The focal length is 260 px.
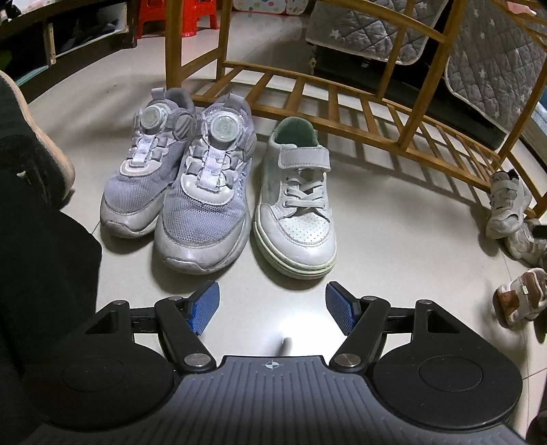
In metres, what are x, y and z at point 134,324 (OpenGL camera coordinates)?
(-0.053, -0.038, -0.083)

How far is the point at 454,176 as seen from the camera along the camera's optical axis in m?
0.345

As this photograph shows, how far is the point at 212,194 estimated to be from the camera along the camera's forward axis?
0.683ft

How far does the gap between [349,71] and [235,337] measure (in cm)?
65.9

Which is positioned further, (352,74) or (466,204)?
(352,74)

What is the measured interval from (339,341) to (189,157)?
0.693ft

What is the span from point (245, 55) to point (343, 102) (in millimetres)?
412

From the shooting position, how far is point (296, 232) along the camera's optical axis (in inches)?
8.95

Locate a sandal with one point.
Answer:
[523,294]

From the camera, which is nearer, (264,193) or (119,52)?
(264,193)

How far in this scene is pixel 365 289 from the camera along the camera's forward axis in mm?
241

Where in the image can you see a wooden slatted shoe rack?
(342,113)

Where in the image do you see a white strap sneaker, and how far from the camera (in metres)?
[297, 202], 0.238 metres

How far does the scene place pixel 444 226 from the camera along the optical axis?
0.321 m

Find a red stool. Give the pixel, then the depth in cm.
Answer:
[192, 12], 83.5 cm

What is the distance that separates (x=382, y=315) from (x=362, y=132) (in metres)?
0.328

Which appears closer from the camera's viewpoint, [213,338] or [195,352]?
[195,352]

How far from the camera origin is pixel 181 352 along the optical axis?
6.4cm

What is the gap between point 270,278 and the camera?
235 millimetres

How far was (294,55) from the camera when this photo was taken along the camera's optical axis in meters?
0.792

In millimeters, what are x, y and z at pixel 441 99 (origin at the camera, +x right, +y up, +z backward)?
(469, 349, -530)
